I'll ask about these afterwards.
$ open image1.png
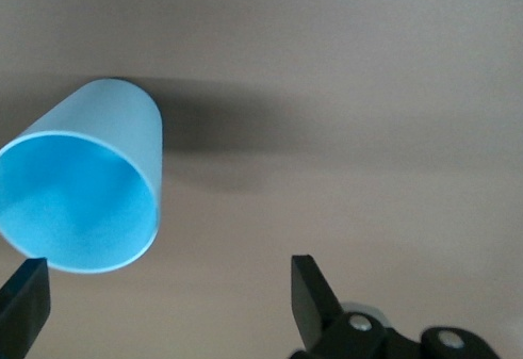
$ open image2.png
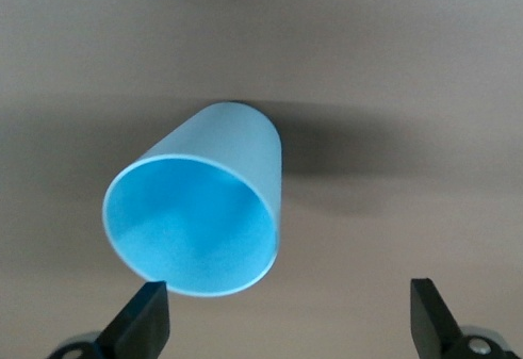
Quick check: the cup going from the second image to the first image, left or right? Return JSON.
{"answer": "left"}
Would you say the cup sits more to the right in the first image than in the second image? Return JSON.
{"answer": "no"}
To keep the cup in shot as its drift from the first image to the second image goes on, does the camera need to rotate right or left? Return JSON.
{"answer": "right"}
